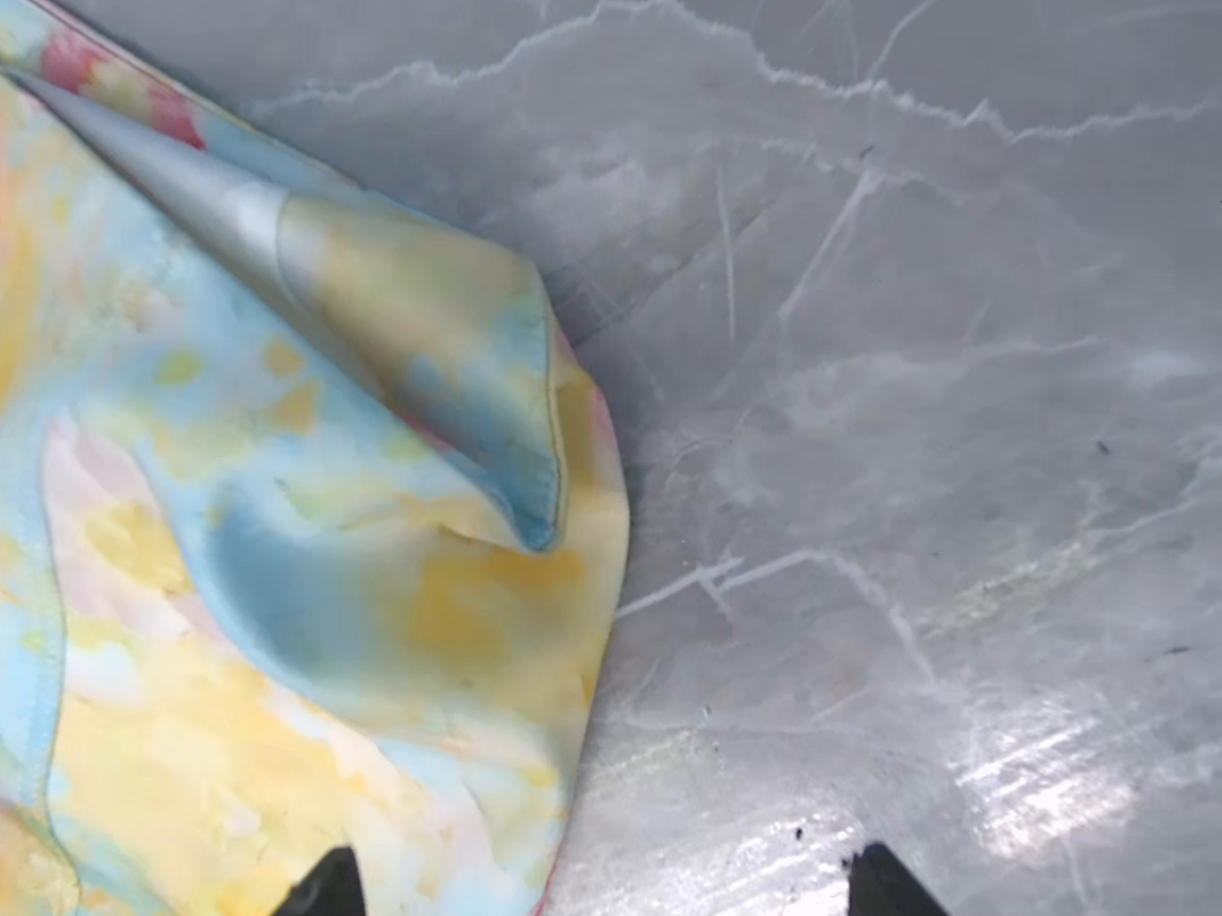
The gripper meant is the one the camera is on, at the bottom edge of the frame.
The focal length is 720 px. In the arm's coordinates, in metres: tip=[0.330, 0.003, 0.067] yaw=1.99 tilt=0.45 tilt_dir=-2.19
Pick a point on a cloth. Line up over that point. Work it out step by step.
Cloth: pixel (123, 528)
Where the gripper would land: (664, 710)
Error right in the picture ≈ -0.099 m
Error up in the picture ≈ 0.038 m
Picture right, in the arm's axes = (cos(yaw), sin(yaw)) = (cos(1.99), sin(1.99)) = (-0.407, 0.913)
Picture up, in the arm's axes = (-sin(yaw), cos(yaw)) = (-0.913, -0.407)
Move = error right × picture right + error up × picture up = -0.099 × (-0.407, 0.913) + 0.038 × (-0.913, -0.407) = (0.006, -0.106) m
Target = tip + move = (0.330, 0.003) + (0.006, -0.106) = (0.336, -0.103) m
Distance to move = √(0.006² + (-0.106)²) = 0.106 m
Lined up before moving (within 0.02 m)? 0.106 ≥ 0.02, so no
